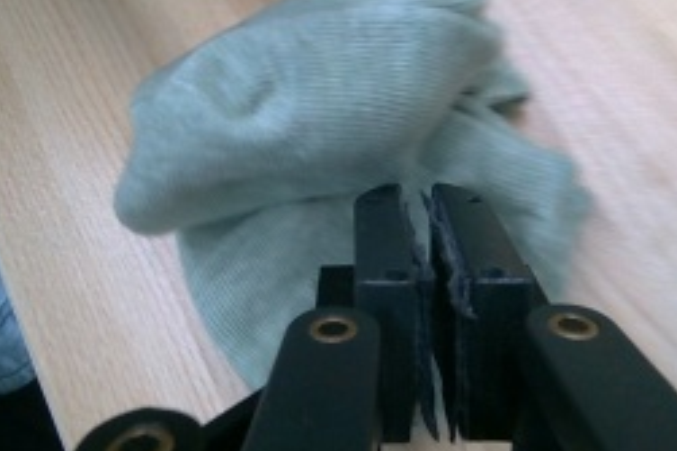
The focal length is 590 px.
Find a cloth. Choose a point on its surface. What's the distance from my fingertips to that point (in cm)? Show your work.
Where the fingertips would meet: at (411, 236), depth: about 11.2 cm
Cloth: at (341, 98), depth: about 10.7 cm
Forward = object depth - fingertip depth = 10.7 - 11.2 = -0.5 cm
Right of the fingertips: about -1.3 cm
Down from the fingertips: about -2.5 cm
Straight-line distance = sqrt(forward^2 + right^2 + down^2) = sqrt((-0.5)^2 + (-1.3)^2 + (-2.5)^2) = 2.9 cm
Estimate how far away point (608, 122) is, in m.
0.131
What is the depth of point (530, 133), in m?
0.133
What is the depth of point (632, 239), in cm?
12.2
